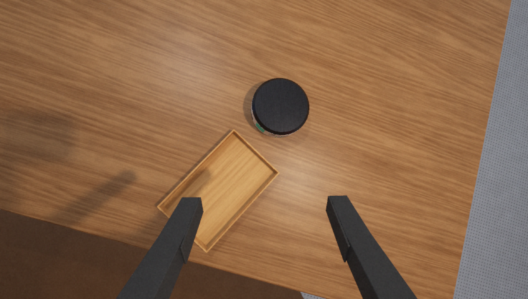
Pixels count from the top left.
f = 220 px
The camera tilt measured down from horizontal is 81°.
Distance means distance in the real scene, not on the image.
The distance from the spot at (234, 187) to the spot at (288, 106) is 5.6 in.
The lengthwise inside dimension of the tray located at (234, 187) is 5.8 in.
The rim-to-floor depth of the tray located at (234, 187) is 0.6 in.
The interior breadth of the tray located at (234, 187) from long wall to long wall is 3.5 in.
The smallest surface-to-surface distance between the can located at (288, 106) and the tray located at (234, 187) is 1.1 in.
